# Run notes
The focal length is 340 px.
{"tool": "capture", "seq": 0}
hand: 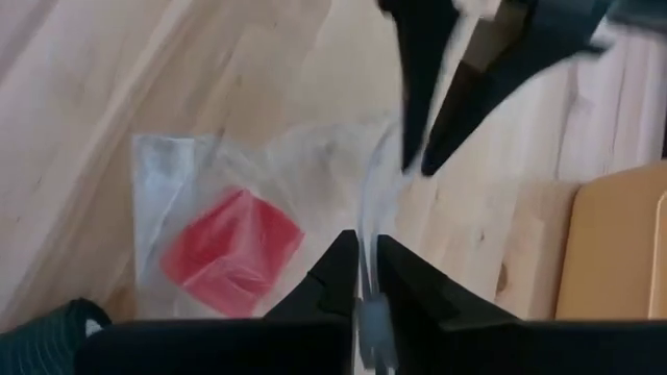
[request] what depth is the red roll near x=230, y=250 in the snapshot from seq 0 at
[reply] Approximately 18.8 cm
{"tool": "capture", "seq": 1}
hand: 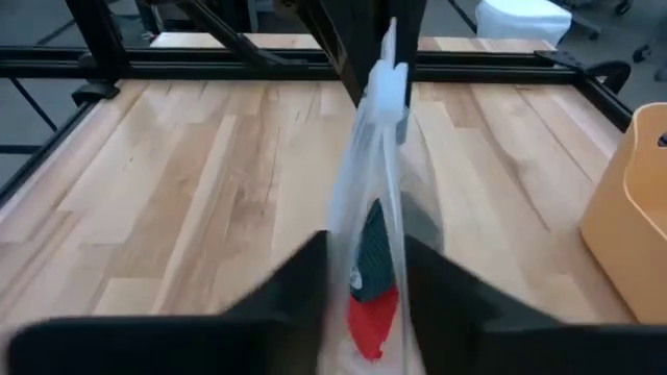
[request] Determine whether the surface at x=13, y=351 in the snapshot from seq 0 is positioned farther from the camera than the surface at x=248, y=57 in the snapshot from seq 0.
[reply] Nope
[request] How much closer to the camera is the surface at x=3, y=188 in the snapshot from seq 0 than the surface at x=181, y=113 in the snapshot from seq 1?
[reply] 28.5 cm
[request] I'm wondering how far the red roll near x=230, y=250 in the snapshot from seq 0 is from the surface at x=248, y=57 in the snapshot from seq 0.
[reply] Approximately 12.1 cm
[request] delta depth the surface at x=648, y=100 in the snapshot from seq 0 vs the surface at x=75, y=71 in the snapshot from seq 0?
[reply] Approximately 23.3 cm
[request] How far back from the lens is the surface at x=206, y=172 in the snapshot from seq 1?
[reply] Approximately 36.7 cm
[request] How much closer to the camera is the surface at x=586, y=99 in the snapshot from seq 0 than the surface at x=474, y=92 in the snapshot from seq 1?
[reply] 14.3 cm
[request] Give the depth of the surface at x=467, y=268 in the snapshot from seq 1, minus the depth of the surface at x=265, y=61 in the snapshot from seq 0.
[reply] 7.3 cm
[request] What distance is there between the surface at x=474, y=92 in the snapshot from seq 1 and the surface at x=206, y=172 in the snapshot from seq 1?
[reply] Approximately 39.3 cm
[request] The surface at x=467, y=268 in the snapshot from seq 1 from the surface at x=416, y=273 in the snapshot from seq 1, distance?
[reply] Approximately 23.2 cm
